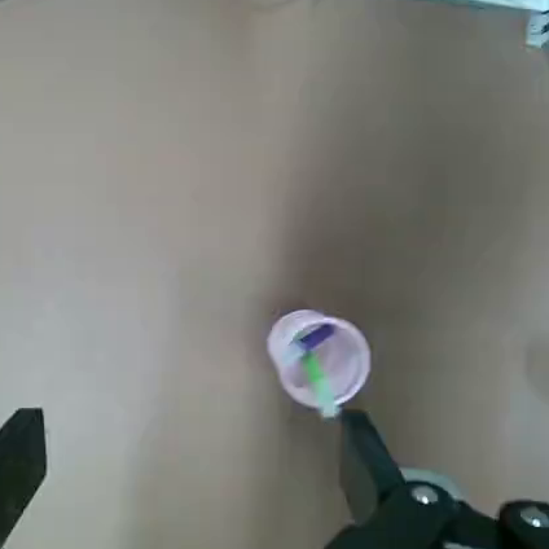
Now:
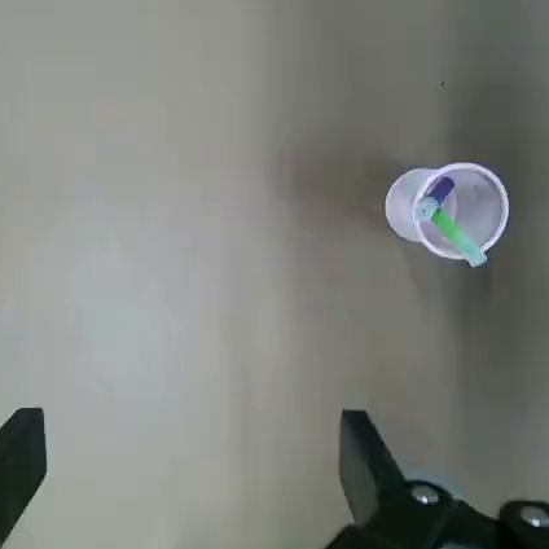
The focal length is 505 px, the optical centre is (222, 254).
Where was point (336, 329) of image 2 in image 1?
[204, 447]
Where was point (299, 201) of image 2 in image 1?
[191, 317]
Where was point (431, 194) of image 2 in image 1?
[303, 339]
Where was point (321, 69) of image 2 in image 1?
[233, 202]
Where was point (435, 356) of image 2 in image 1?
[296, 493]
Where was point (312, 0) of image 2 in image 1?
[236, 142]
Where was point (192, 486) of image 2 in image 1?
out of view
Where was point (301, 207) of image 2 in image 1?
[191, 323]
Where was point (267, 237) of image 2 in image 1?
[155, 345]
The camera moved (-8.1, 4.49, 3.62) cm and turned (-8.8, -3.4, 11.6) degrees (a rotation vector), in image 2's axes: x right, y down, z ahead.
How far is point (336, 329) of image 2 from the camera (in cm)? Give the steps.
In image 1: (204, 447)
Lens distortion: small
Without the rotation = (204, 447) rotated by (8.8, 3.4, -11.6) degrees = (264, 360)
Shift in x = 264 − 336 = -72 px
Pixels from centre = 264 − 222 = 42 px
Depth = (focal length × move right − pixels from centre × move ahead) / shift = (505 × (-8.1) − 42 × 3.62) / (-72) = (-4090.5 − 152.04) / (-72) = -4242.54 / (-72) = 58.9 cm
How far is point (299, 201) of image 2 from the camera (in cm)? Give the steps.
In image 1: (191, 317)
Lens distortion: small
Without the rotation = (191, 317) rotated by (8.8, 3.4, -11.6) degrees = (226, 241)
Shift in x = 226 − 299 = -73 px
Pixels from centre = 226 − 222 = 4 px
Depth = (focal length × move right − pixels from centre × move ahead) / shift = (505 × (-8.1) − 4 × 3.62) / (-73) = (-4090.5 − 14.48) / (-73) = -4104.98 / (-73) = 56.2 cm
